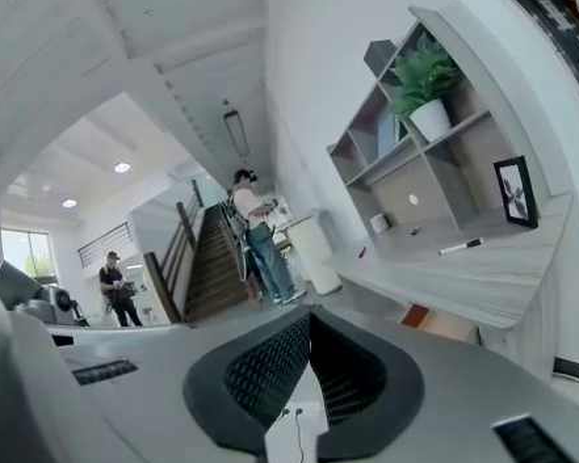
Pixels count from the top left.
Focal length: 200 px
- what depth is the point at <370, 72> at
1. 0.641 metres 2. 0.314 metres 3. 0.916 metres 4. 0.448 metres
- 1
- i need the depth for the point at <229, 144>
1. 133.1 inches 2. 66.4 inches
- 1
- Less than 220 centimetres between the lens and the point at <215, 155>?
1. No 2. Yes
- 1
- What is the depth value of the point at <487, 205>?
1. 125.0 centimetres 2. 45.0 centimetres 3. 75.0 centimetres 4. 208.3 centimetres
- 2
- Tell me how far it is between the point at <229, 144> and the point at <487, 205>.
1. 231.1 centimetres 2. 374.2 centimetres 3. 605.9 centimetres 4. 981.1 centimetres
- 2
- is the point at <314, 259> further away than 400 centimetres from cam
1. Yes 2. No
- 2
